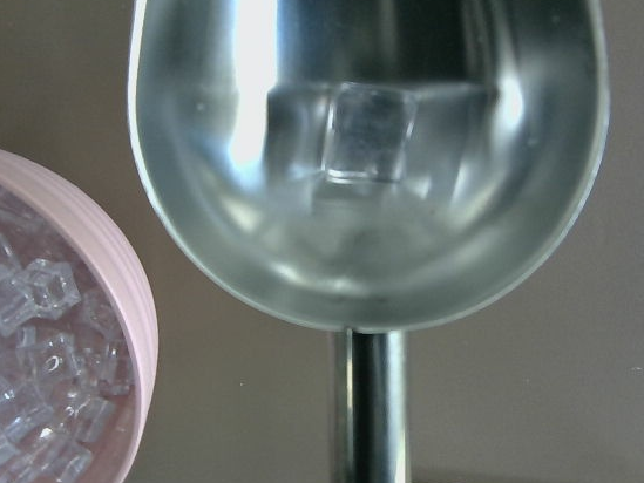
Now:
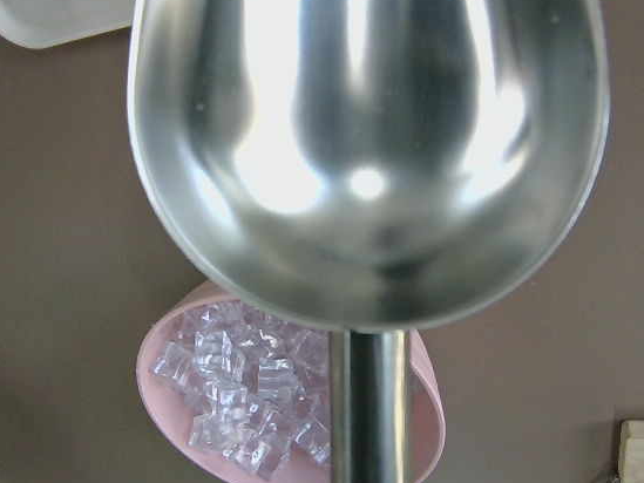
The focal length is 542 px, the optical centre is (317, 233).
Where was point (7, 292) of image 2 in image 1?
out of view
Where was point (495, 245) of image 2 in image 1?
moved
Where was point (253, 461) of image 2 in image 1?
out of view
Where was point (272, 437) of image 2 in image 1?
out of view
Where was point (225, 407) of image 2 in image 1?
out of view
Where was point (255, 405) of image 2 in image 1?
out of view
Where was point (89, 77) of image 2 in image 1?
out of view
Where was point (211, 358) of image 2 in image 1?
out of view
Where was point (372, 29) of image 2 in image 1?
out of view
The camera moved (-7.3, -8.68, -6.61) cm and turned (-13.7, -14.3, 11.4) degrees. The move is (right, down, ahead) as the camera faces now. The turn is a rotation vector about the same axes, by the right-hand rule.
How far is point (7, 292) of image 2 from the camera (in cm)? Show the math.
Same point in image 1: out of view, so can't triangulate
Estimated depth ≈ 48.5 cm
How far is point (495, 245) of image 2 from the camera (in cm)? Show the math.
Same point in image 1: it moved, so can't triangulate
Estimated depth ≈ 12.8 cm
